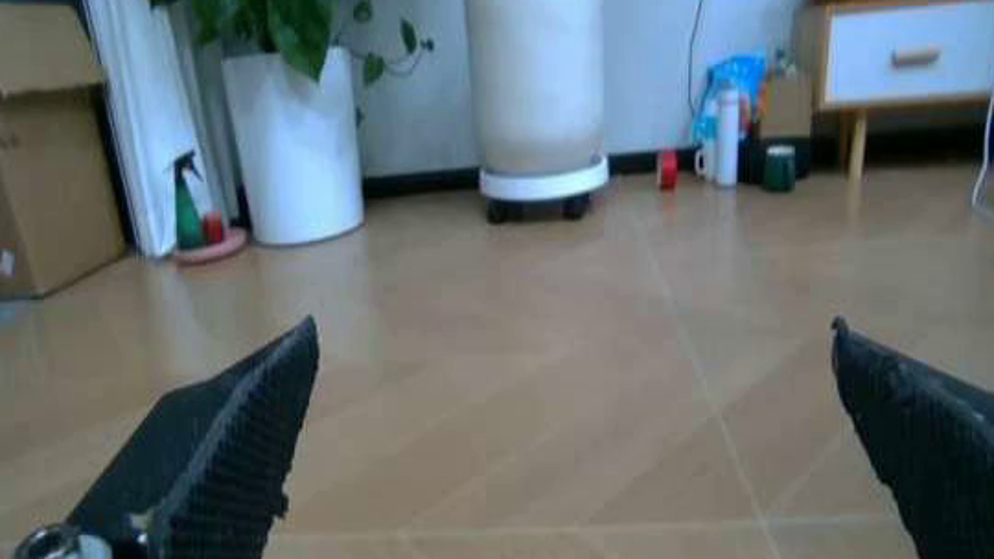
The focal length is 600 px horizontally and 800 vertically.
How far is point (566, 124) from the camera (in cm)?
163.4
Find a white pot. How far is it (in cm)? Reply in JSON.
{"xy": [291, 122], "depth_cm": 169.1}
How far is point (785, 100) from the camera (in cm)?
178.2
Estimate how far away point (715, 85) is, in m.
1.985
